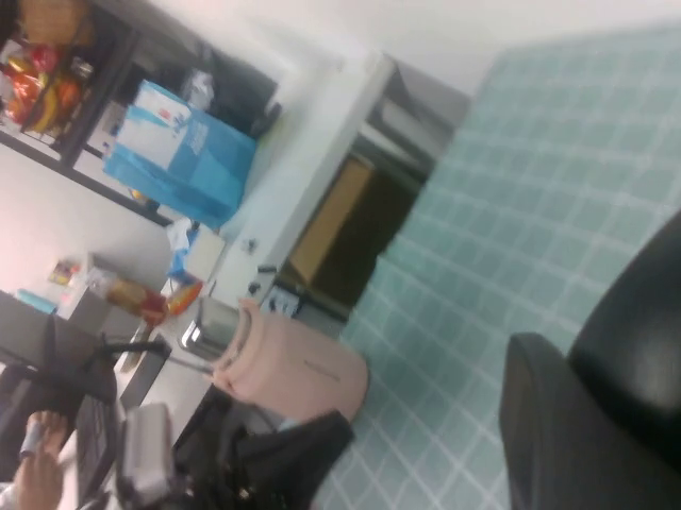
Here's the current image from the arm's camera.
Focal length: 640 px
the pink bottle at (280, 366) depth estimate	74.3 cm.
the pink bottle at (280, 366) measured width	10.8 cm.
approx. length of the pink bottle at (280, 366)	18.2 cm.
